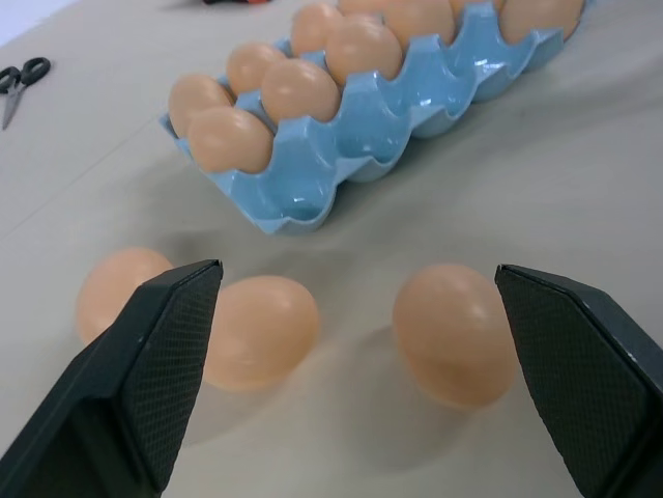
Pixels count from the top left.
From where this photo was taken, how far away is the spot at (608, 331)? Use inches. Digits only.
2.6
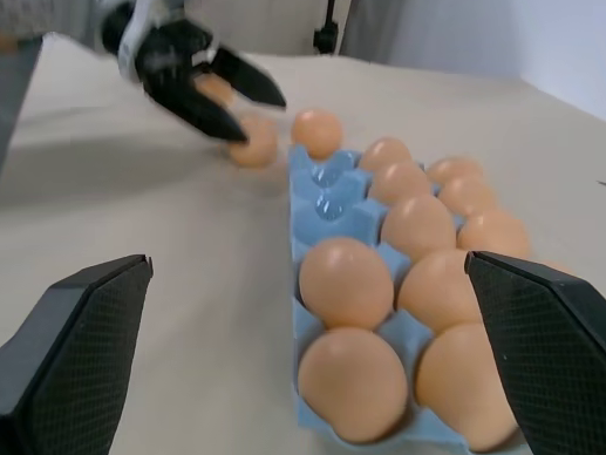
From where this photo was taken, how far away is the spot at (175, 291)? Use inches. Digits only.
9.3
